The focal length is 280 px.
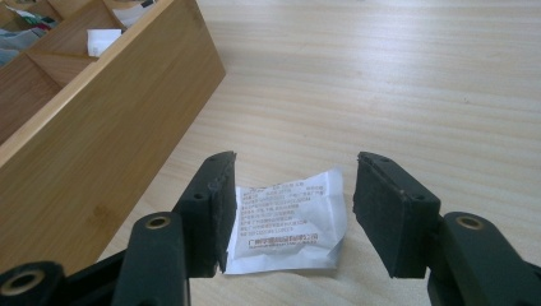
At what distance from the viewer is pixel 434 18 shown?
22.7cm

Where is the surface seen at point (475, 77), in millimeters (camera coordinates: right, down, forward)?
(136, -50, 182)

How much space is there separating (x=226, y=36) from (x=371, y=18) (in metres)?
0.138

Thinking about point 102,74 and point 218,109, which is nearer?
point 102,74

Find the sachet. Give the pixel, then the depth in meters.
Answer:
(287, 221), 0.139 meters

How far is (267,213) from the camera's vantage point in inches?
5.68

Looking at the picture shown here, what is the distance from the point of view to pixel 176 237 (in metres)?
0.061

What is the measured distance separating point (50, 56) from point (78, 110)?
60mm

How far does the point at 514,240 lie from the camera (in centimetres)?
12.5

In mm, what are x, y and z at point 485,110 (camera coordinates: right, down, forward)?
(130, -26, 167)

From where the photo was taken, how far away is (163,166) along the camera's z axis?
7.66 inches

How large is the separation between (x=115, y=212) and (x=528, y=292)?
18.3 cm

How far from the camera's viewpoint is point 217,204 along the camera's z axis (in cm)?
7.5

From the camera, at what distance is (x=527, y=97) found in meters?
0.166

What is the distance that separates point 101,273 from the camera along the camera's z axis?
6.1 cm

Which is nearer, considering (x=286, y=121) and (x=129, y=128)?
(x=129, y=128)

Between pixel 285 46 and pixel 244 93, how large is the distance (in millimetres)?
64

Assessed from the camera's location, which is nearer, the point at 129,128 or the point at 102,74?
the point at 102,74
